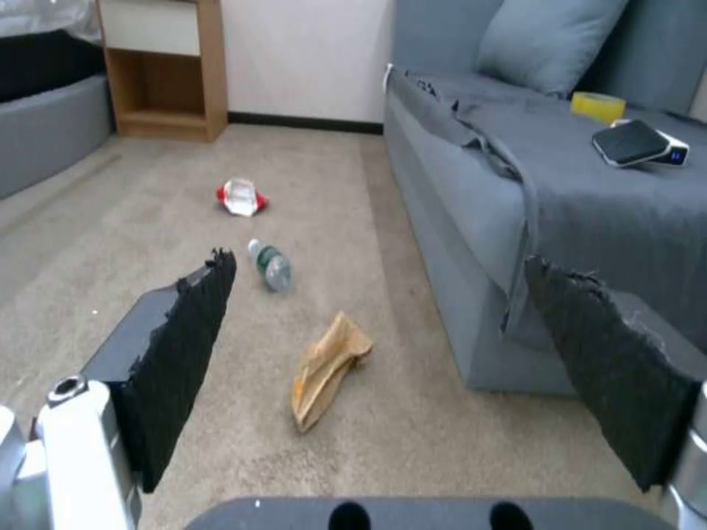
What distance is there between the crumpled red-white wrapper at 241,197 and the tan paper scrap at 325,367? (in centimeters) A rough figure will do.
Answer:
Roughly 65 centimeters in a straight line.
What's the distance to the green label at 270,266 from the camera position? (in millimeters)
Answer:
Roughly 802 millimeters.
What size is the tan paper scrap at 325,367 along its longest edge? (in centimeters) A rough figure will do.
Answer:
I'd say 18 centimeters.
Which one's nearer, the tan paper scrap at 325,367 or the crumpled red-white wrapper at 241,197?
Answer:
Should be the tan paper scrap.
